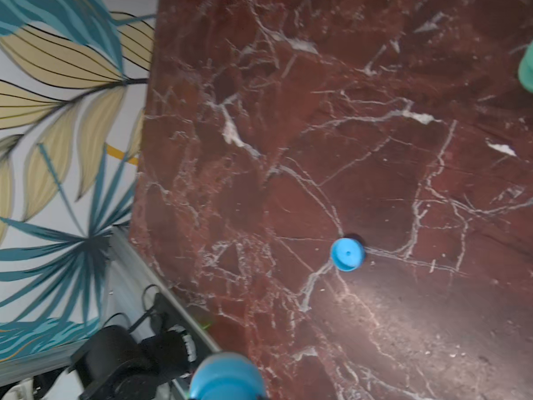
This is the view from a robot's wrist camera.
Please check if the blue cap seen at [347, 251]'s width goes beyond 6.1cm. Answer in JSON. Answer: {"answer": false}
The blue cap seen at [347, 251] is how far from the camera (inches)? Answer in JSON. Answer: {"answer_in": 10.2}
